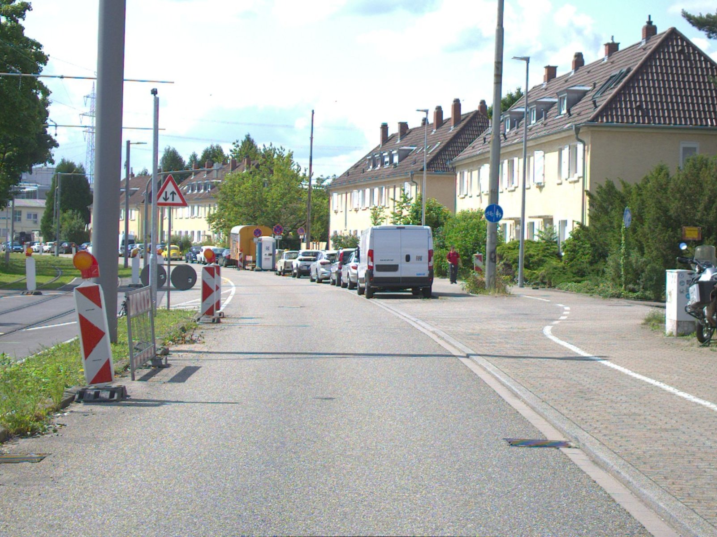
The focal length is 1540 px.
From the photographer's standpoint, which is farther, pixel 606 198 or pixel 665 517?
pixel 606 198

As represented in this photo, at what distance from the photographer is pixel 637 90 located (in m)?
58.2

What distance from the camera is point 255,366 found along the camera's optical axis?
20378mm

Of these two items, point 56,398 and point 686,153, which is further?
point 686,153

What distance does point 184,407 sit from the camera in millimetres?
15033

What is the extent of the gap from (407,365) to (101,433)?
7.66 metres

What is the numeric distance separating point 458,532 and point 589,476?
2359mm

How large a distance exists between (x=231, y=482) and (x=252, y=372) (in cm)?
933

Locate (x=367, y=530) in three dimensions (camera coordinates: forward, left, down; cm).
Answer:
(835, -5, 142)

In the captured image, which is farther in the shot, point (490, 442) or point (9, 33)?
point (9, 33)

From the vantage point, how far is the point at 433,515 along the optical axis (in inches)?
348

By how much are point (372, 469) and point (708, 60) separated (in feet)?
169

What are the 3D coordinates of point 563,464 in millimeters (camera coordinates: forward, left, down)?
(10907, -1460, 1386)

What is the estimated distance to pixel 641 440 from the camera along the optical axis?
1208 centimetres

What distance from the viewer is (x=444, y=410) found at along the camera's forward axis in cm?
1459

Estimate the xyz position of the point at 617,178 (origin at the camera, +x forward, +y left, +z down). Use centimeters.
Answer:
(5752, -971, -335)

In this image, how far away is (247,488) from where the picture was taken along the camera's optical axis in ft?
32.0

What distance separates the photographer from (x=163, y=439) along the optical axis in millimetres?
12412

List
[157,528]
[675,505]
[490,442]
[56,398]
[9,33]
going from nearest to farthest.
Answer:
[157,528]
[675,505]
[490,442]
[56,398]
[9,33]

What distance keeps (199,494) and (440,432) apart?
3.64m

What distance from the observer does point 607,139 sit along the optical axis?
189ft

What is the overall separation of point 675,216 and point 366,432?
1418 inches

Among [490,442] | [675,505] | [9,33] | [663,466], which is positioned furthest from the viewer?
[9,33]
